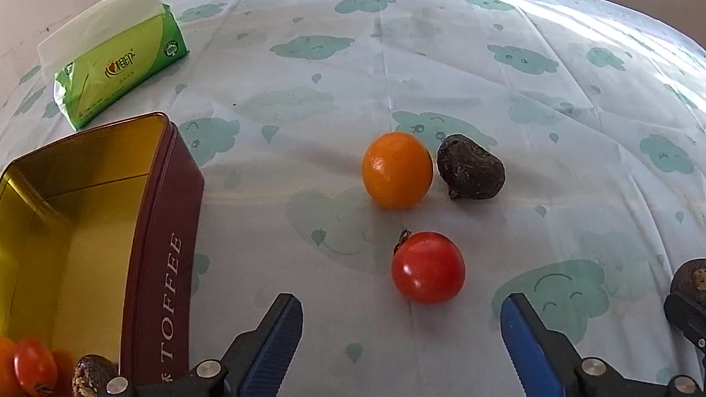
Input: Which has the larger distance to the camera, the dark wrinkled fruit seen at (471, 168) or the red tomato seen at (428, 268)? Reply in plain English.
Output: Of the pair the dark wrinkled fruit seen at (471, 168) and the red tomato seen at (428, 268), the one farther out is the dark wrinkled fruit.
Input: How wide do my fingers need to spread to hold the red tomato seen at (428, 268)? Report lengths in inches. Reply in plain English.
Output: A gripper closing on the red tomato seen at (428, 268) needs an opening of about 1.2 in.
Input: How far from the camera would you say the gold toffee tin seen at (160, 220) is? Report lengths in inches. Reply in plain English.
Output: The z-distance from the camera to the gold toffee tin seen at (160, 220) is 4.9 in.
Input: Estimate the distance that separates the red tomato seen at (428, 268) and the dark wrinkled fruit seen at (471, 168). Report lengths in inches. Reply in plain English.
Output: Measured point to point, the red tomato seen at (428, 268) and the dark wrinkled fruit seen at (471, 168) are 2.3 in apart.
